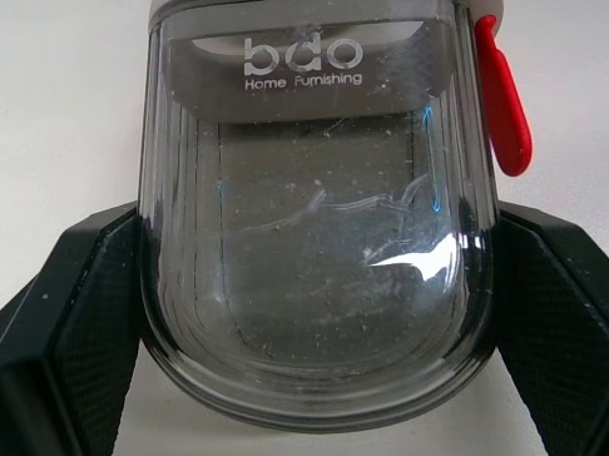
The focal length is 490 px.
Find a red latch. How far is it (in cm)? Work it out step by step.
Pixel: (509, 130)
Edges: (476, 24), (521, 172)
Apparent size = sqrt((521 - 476)^2 + (172 - 24)^2) = 155 px
Real size ≈ 3.0 cm
Distance from the camera = focal length * real size / apparent size = 490 * 3.0 / 155 = 9.5 cm
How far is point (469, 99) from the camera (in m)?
0.087
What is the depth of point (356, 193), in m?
0.082
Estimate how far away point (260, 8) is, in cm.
8.8
